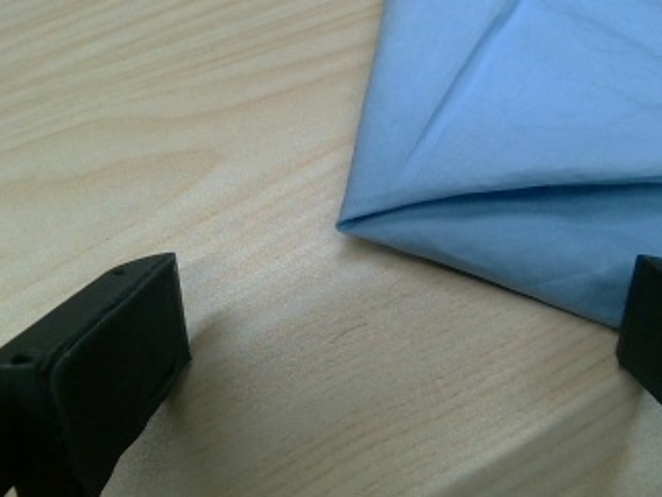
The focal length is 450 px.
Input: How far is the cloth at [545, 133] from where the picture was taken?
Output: 10 centimeters
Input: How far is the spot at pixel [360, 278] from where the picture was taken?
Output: 11 centimeters
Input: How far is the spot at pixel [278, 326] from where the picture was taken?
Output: 10 centimeters
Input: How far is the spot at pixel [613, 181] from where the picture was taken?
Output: 9 centimeters
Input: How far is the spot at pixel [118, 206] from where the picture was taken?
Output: 12 centimeters
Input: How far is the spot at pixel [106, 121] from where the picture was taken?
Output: 13 centimeters
